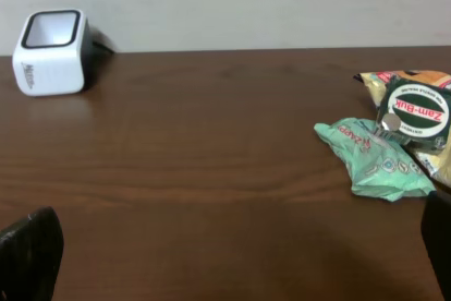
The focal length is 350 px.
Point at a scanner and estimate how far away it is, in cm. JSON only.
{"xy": [51, 52], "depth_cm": 47.0}
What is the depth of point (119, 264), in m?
0.270
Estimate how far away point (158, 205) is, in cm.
32.0
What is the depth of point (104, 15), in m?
0.582
